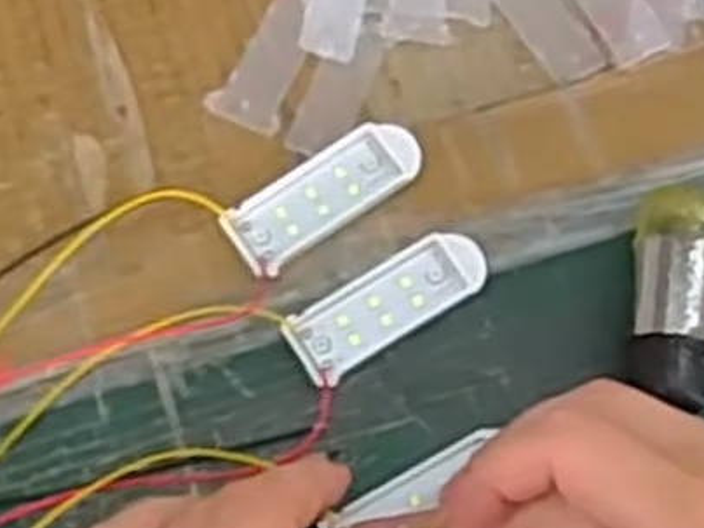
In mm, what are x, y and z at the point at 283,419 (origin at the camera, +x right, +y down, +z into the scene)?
(-18, 41, 366)

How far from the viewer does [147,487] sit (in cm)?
35.6

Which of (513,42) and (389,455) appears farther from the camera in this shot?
(513,42)

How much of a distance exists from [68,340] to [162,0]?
4.26 inches

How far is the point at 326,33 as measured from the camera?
1.311 ft

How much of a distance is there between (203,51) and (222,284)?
0.074m

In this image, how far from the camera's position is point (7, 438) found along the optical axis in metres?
0.362

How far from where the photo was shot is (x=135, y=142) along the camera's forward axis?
1.290 ft

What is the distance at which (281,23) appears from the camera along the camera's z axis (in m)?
0.402

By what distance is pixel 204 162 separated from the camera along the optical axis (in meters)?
0.390

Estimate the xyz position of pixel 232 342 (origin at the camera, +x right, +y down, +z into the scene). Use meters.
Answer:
(-0.032, 0.021, 0.372)

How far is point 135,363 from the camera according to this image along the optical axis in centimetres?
36.9

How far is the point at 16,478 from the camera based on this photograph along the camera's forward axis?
359mm

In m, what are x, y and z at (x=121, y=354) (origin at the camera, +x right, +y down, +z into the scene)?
(-0.062, 0.024, 0.370)

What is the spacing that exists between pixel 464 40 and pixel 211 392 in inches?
5.05

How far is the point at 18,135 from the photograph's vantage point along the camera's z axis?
1.285 feet

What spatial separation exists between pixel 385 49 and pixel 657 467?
15.9 cm

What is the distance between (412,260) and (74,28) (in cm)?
12.2

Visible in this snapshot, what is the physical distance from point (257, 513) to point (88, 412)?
0.084 meters

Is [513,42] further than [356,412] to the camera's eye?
Yes
